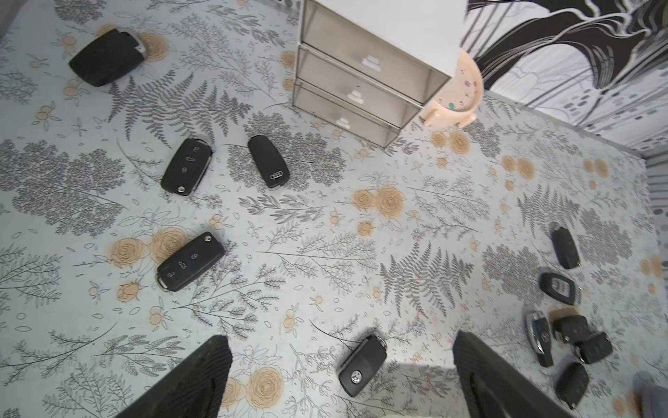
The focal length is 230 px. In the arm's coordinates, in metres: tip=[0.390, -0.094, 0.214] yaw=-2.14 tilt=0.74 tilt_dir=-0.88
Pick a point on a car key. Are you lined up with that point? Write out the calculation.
Car key: at (186, 264)
Spot straight below the gripper: (293, 292)
Offset right in the picture ≈ -0.116 m
Offset up in the picture ≈ 0.031 m
Picture right, in the arm's axes = (cos(yaw), sin(yaw)) = (cos(-2.14), sin(-2.14)) = (-0.539, -0.842)
Picture up, in the arm's axes = (-sin(yaw), cos(yaw)) = (0.842, -0.539)
Move = offset right × picture right + offset up × picture up = -0.116 × (-0.539, -0.842) + 0.031 × (0.842, -0.539) = (0.089, 0.081) m
New position = tip + move = (0.390, -0.094) + (0.089, 0.081) = (0.479, -0.013) m
Distance to move = √(0.089² + 0.081²) = 0.120 m
Lined up (within 0.02 m)? 0.120 ≥ 0.02, so no
